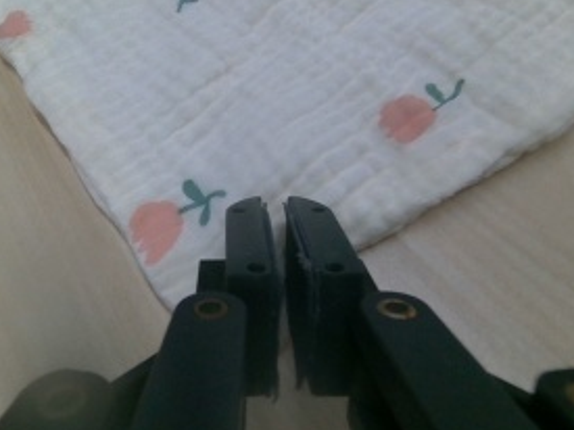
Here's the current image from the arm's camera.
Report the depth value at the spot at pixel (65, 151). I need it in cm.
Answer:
It's about 13.0 centimeters away.
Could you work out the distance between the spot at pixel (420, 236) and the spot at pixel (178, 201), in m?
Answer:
Straight line: 0.063 meters.
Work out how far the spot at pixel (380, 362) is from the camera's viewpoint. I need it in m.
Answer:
Close to 0.064 meters.
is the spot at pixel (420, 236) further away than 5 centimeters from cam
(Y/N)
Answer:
Y
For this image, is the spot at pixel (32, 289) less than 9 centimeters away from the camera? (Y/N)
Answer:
N
